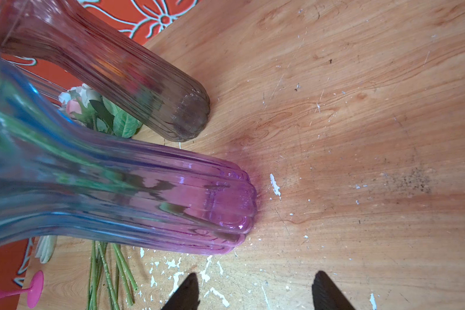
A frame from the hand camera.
What's the sideways direction that gets the gripper clear of the green stem at (128, 273)?

right

With the vase at (52, 31) as the fixed target, is the green stem at (128, 273) moved down or up in the image?

up

Does the vase at (52, 31) have to move farther from or closer to the camera to get to the green stem at (128, 273)?

farther

Is the gripper located right or left of the vase at (52, 31) in the camera view?

right

